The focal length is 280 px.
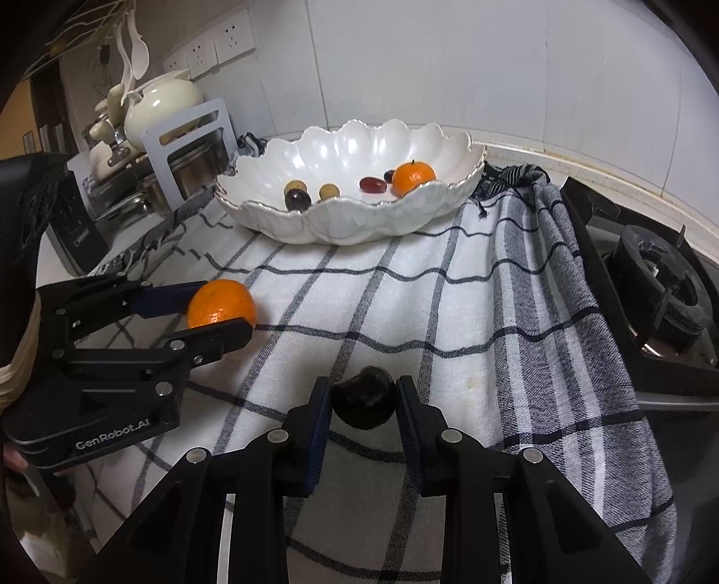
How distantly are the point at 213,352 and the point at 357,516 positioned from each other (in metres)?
0.105

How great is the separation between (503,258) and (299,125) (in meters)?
0.405

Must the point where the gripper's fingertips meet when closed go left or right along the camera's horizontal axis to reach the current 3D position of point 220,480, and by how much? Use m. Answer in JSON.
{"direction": "left", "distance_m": 0.042}

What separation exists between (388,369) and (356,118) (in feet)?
1.282

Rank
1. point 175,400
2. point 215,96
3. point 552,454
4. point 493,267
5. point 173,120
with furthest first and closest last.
point 215,96
point 173,120
point 493,267
point 552,454
point 175,400

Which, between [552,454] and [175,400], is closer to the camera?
[175,400]

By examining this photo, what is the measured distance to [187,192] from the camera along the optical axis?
36.3 cm

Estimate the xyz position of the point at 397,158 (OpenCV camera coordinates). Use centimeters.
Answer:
(4.5, -20.5, 33.7)

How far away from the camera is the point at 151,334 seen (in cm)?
19.6

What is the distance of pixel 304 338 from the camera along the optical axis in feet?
0.589

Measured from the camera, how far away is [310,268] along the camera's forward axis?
0.228m

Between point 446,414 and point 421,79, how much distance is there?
40.8cm

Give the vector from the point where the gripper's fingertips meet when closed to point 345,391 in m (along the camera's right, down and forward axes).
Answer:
(-0.009, -0.001, -0.016)

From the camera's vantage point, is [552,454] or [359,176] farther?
[359,176]

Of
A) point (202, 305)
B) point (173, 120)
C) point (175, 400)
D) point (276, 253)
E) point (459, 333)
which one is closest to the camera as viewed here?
point (175, 400)

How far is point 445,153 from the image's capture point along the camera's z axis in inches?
11.54

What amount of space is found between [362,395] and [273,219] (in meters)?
0.139

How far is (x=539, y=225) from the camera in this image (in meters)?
0.204

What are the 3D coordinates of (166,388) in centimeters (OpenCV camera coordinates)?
(-7.1, 2.9, 7.8)

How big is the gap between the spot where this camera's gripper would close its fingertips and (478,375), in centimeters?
6.7

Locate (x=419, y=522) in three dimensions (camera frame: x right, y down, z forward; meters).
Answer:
(0.026, 0.099, 0.099)

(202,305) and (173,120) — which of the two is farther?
(173,120)

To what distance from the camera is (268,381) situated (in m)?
0.160

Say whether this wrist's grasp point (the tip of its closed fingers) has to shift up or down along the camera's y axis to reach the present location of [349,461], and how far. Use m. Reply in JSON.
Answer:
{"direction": "down", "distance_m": 0.040}

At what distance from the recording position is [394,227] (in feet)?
0.665

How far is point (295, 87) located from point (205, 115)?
163 millimetres

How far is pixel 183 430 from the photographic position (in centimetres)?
13.9
